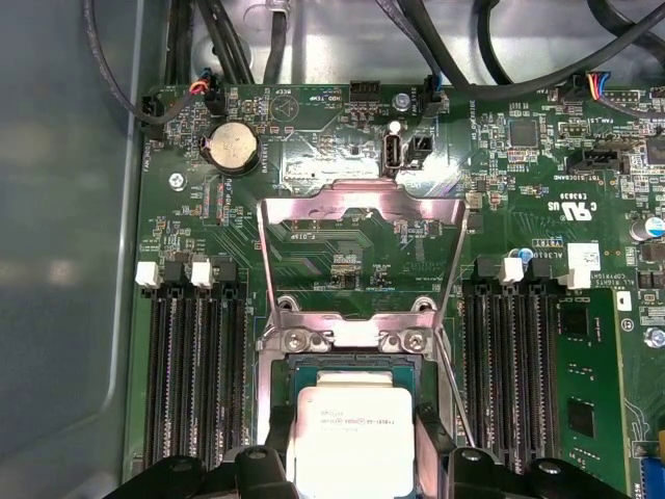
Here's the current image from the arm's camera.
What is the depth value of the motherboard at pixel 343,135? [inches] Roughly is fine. about 7 in
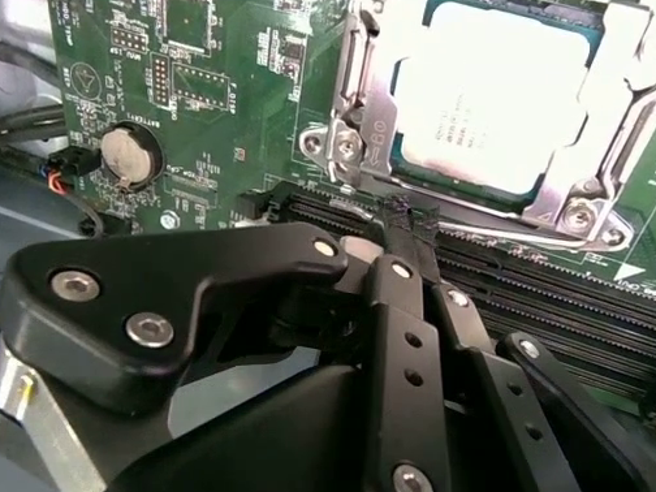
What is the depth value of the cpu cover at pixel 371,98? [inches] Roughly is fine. about 6 in
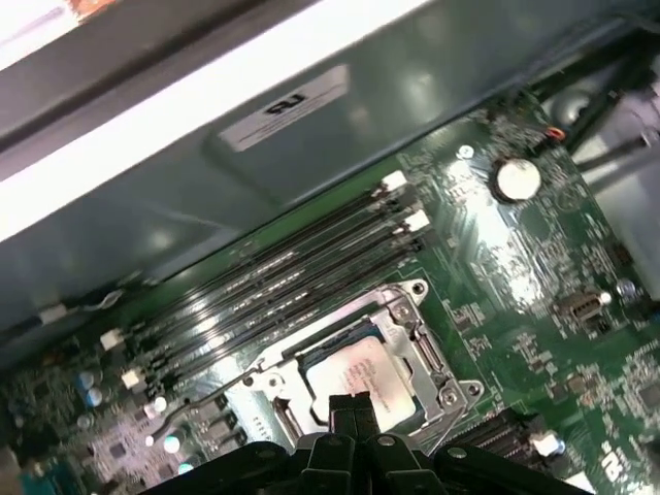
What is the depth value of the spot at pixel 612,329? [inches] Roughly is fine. about 8 in
